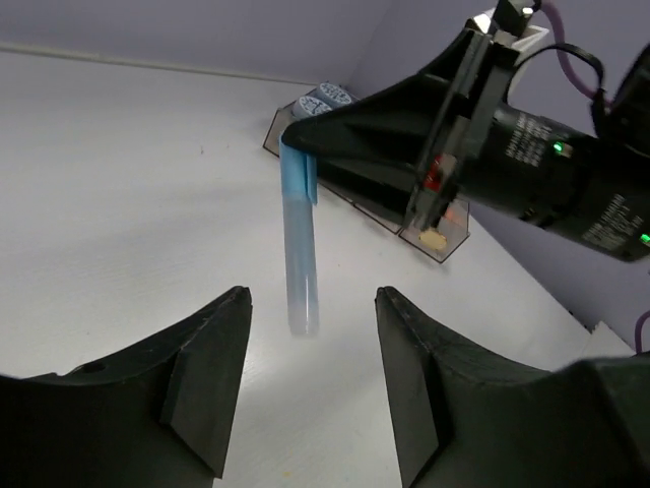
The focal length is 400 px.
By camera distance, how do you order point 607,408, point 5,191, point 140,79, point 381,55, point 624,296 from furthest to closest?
point 381,55, point 624,296, point 140,79, point 5,191, point 607,408

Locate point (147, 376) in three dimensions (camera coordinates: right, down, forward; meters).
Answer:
(-0.032, 0.022, 0.069)

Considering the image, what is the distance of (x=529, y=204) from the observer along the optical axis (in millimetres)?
208

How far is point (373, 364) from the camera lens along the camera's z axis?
15.82 inches

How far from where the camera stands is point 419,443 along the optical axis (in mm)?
83

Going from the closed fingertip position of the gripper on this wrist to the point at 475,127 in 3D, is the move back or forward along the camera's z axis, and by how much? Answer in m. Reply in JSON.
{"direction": "forward", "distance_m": 0.042}

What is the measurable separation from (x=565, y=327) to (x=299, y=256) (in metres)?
0.598

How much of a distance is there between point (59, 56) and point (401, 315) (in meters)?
0.612

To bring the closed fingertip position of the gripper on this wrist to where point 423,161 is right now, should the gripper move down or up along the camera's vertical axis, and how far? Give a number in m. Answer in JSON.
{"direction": "up", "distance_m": 0.059}

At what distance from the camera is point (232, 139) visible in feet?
1.828

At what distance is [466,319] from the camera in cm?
52.5

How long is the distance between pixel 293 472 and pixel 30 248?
0.273 metres

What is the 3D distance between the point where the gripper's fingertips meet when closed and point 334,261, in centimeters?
33.1

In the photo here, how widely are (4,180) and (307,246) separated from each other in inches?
12.41

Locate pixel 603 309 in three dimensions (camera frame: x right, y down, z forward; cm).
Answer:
(48.9, 10.6, 69.7)

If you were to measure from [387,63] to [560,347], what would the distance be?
663 millimetres

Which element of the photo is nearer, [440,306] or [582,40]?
[440,306]

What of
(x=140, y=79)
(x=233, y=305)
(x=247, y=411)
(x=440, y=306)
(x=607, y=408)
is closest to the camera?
(x=607, y=408)

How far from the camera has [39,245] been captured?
1.058ft

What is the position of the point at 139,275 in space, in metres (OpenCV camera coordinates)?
(-0.165, 0.022, 0.347)

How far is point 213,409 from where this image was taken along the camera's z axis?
0.106m

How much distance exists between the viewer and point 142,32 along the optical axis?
58.3 centimetres

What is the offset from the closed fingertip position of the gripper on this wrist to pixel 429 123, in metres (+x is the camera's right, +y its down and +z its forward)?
(0.059, -0.082, 0.057)

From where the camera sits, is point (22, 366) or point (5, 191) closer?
point (22, 366)

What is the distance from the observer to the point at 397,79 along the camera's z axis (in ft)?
2.846

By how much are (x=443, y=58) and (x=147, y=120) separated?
41.3 cm

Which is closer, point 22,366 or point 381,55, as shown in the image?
point 22,366
